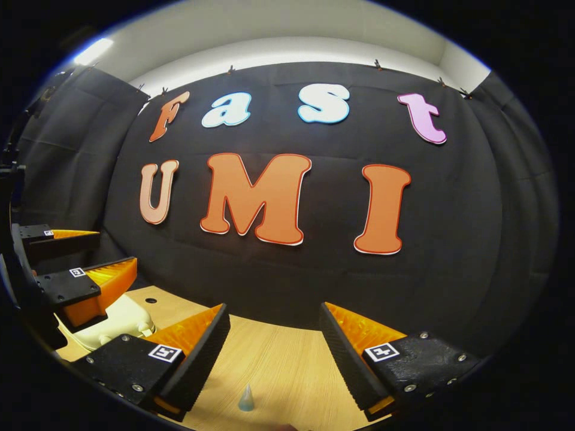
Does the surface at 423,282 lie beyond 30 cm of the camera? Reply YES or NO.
YES.
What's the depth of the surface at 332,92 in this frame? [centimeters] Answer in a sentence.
Measured from the camera, the surface at 332,92 is 56.1 cm away.
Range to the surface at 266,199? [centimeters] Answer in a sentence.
The range from the camera to the surface at 266,199 is 58.0 cm.
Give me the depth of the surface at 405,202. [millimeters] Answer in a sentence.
The camera is separated from the surface at 405,202 by 505 mm.
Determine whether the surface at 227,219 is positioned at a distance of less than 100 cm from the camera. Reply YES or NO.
YES.
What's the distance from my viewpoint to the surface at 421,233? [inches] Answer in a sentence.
From the lens, the surface at 421,233 is about 19.4 in away.
